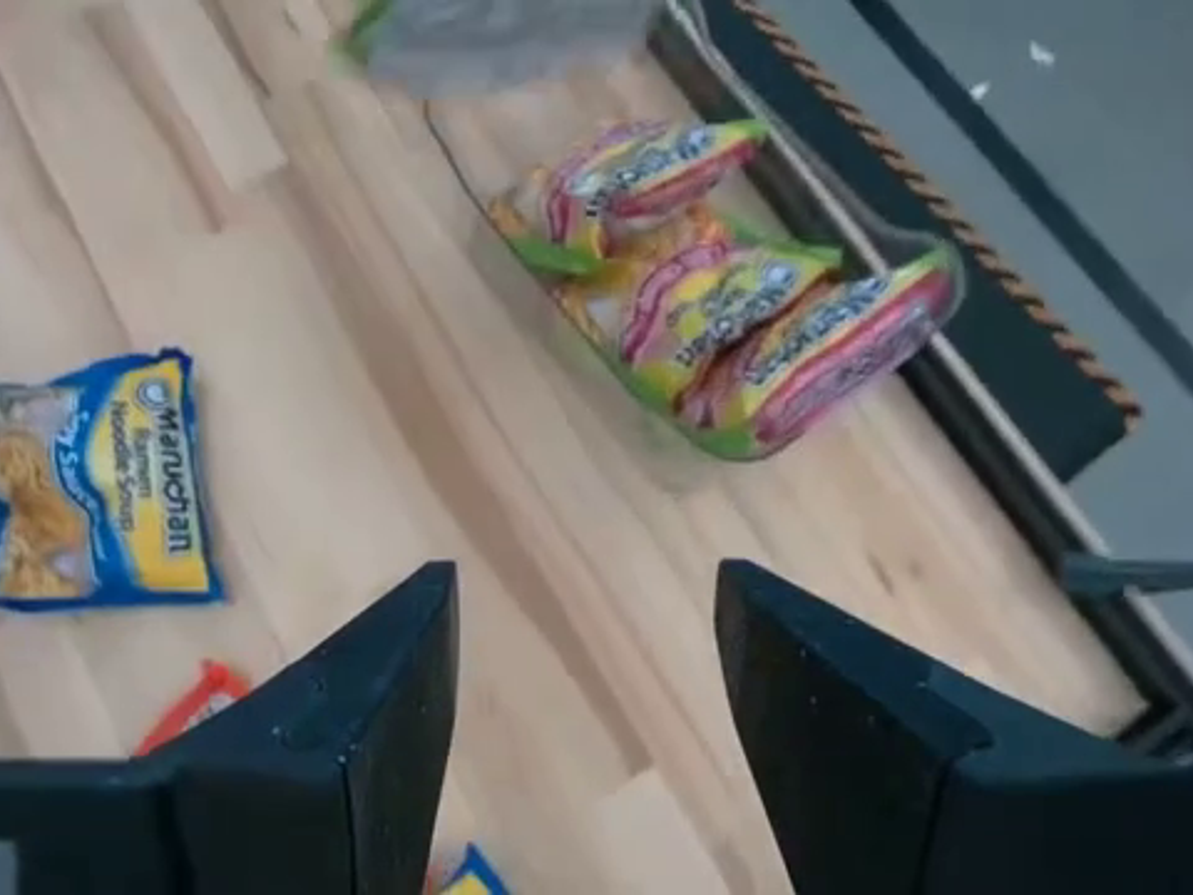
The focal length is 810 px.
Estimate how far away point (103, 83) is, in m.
0.526
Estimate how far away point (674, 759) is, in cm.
41.8
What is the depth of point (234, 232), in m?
0.498
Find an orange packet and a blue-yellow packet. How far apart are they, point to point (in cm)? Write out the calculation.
Orange packet: pixel (210, 687), depth ~ 41.5 cm
Blue-yellow packet: pixel (98, 543), depth ~ 40.0 cm
Gap across the image ~ 9.1 cm
Depth gap = 41.5 - 40.0 = 1.5 cm
Total distance = sqrt(gap across the image**2 + depth gap**2) = sqrt(9.1**2 + 1.5**2) = 9.2 cm
